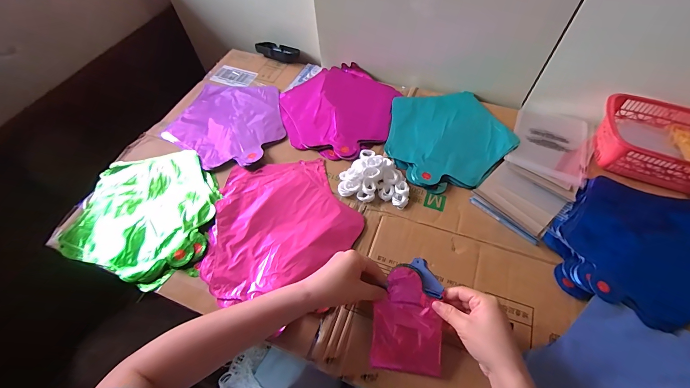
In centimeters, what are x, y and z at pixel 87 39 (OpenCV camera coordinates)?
(-74.2, -44.7, 89.1)

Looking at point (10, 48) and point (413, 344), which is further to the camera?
point (10, 48)

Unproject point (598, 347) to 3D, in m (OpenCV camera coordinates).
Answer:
(0.330, 0.200, 0.402)

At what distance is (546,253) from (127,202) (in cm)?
70.9

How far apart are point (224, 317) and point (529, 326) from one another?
0.397 metres

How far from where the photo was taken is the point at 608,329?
410mm

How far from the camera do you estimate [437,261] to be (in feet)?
1.547

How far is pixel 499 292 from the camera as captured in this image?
44.4cm

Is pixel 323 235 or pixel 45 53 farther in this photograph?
pixel 45 53

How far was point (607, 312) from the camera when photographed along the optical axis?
0.417m

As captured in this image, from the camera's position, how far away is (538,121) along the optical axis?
2.048ft

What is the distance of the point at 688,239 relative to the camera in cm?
47.5

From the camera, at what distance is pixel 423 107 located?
647 mm

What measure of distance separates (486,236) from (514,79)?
0.361m

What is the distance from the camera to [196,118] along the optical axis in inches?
26.47

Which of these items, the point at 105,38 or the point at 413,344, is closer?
the point at 413,344

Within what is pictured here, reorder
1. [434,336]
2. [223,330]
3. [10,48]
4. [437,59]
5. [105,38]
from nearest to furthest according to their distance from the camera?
[223,330] < [434,336] < [437,59] < [10,48] < [105,38]

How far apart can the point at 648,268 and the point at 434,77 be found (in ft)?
1.632

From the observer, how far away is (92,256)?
498mm

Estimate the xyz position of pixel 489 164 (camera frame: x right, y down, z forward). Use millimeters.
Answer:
(260, -53, 556)

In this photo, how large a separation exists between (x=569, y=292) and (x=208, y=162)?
2.059 ft

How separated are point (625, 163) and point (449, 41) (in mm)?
388

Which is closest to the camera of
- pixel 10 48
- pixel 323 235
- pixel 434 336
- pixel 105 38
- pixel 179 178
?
pixel 434 336
